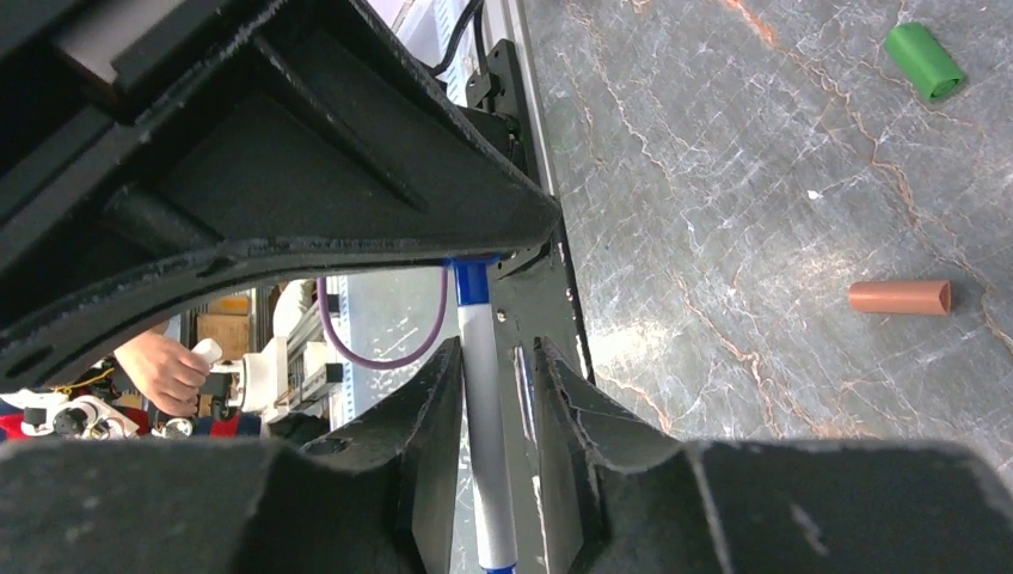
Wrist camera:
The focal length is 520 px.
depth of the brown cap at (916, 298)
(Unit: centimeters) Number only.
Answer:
18.9
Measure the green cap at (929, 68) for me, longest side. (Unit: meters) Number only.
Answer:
0.033
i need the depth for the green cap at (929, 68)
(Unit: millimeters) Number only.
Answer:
190
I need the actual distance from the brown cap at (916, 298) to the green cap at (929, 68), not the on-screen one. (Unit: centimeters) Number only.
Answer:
8.5
